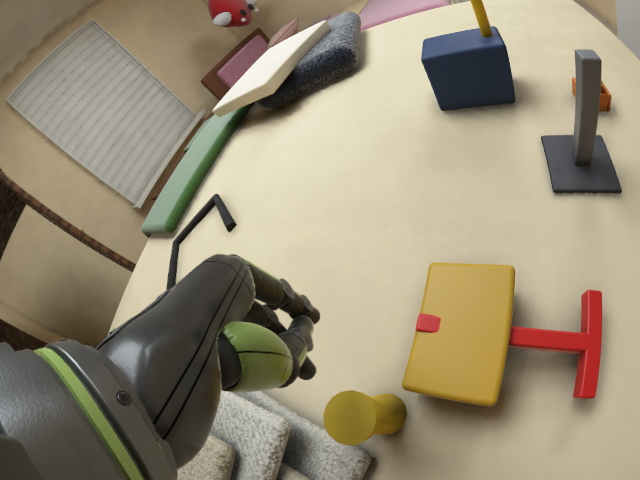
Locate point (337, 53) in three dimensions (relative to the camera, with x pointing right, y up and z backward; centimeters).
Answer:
(5.1, 54.8, -69.3)

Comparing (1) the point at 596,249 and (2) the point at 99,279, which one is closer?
(1) the point at 596,249

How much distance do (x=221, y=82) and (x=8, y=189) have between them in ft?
8.25

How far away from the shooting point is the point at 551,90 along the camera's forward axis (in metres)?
0.33

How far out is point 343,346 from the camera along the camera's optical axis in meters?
0.34

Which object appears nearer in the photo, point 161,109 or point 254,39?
point 161,109

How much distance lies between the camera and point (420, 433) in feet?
0.77

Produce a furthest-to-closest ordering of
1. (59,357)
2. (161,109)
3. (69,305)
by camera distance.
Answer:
(161,109) → (69,305) → (59,357)

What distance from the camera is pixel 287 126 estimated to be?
0.77m

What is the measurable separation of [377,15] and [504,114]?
2083mm

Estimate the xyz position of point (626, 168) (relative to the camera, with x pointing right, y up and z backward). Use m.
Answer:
(0.424, 0.099, -0.207)

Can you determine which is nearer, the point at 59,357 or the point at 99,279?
the point at 59,357

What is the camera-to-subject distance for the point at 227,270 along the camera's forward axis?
118 millimetres

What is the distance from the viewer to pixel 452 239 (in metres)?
0.33

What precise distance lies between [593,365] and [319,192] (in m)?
0.50

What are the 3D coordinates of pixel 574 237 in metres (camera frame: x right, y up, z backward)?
(0.301, 0.003, -0.233)

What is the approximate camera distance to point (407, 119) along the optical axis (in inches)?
19.63

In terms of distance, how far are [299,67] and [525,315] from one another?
86.2 cm

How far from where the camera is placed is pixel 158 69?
256.6 cm

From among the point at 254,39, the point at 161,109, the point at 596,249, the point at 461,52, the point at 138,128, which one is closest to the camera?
the point at 596,249

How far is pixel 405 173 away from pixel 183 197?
743 mm

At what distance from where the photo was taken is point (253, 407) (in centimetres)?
27.9

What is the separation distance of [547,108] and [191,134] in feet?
11.65
